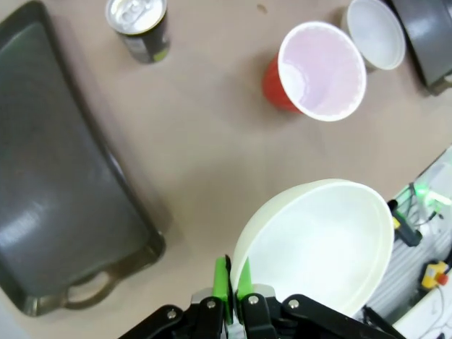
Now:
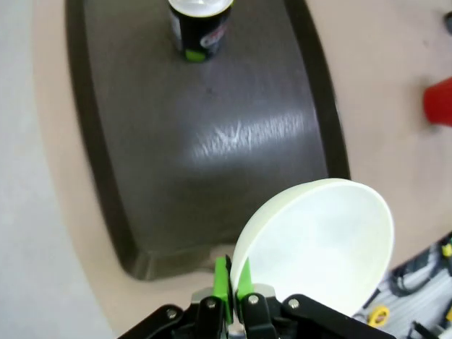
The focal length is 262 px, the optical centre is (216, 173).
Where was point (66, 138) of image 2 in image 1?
out of view
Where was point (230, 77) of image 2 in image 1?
[11, 146]
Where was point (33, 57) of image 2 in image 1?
out of view
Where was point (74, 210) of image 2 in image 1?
out of view
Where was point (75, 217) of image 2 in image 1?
out of view
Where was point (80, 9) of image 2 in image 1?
out of view
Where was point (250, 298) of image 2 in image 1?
on the gripper
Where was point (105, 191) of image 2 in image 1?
out of view
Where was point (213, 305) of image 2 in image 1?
on the gripper
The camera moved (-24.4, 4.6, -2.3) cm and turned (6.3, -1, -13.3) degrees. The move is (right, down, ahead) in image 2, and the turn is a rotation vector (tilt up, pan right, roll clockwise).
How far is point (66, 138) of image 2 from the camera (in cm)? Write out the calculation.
Same point in image 1: out of view, so can't triangulate
Depth ≈ 26.1 cm
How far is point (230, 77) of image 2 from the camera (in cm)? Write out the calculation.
Same point in image 1: (11, 146)
Lens distortion: too large to triangulate
Depth ≈ 27.6 cm
